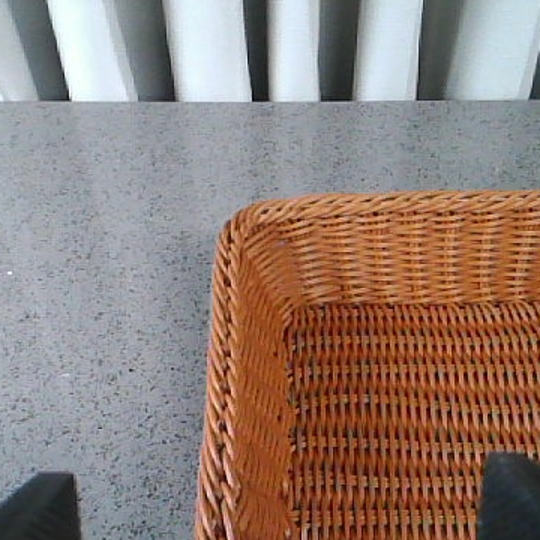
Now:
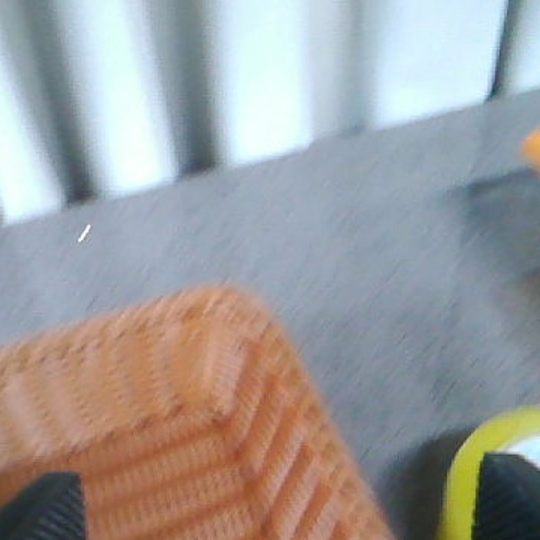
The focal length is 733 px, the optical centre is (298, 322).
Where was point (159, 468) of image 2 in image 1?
[505, 346]
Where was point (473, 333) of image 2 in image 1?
out of view
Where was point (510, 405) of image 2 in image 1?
out of view
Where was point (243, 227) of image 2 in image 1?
out of view
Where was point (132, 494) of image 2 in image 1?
[478, 359]
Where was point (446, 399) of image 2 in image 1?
out of view
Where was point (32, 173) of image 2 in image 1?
[408, 56]
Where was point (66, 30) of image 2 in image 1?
out of view
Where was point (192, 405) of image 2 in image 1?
out of view
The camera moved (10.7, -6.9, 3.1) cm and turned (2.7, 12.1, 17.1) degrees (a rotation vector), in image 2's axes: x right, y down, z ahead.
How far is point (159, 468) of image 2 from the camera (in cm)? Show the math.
Same point in image 1: (505, 346)
Lens distortion: small
Corrected for the turn = (505, 346) rotated by (-2.7, -12.1, -17.1) degrees = (350, 341)
Shift in x = 350 - 159 = 191 px
Pixels from centre = 350 - 298 = 52 px
Depth = (focal length × move right - pixels from centre × move ahead) / shift = (733 × 10.7 - 52 × 3.1) / 191 = (7843.1 - 161.2) / 191 = 7681.9 / 191 = 40.2 cm
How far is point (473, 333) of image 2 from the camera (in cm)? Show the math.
Same point in image 1: out of view, so can't triangulate
Estimated depth ≈ 48.3 cm
